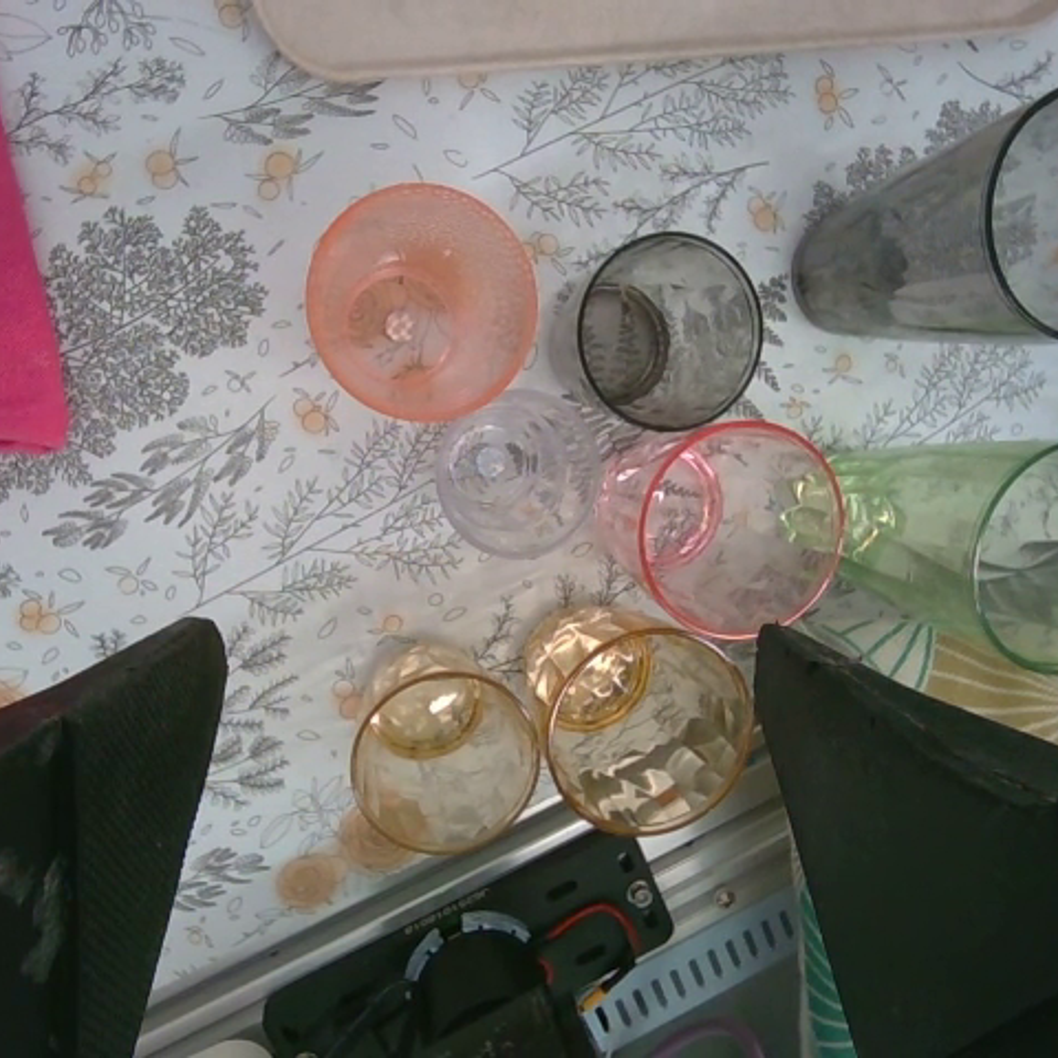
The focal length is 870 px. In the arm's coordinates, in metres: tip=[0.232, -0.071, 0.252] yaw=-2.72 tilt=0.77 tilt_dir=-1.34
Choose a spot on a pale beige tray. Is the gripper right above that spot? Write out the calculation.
Pale beige tray: at (338, 38)
Going straight down, the gripper lands at: (394, 510)
Error right in the image ≈ -0.020 m
Error up in the image ≈ 0.197 m
Image right, in the arm's axes = (cos(yaw), sin(yaw)) = (cos(-2.72), sin(-2.72)) = (-0.912, -0.409)
Image up, in the arm's axes = (-sin(yaw), cos(yaw)) = (0.409, -0.912)
Move = error right * image right + error up * image up = -0.020 * (-0.912, -0.409) + 0.197 * (0.409, -0.912) = (0.099, -0.171) m
Target = tip + move = (0.232, -0.071) + (0.099, -0.171) = (0.331, -0.242) m
Distance to move = sqrt(0.099^2 + (-0.171)^2) = 0.198 m
Lined up (within 0.02 m)? 0.198 >= 0.02, so no
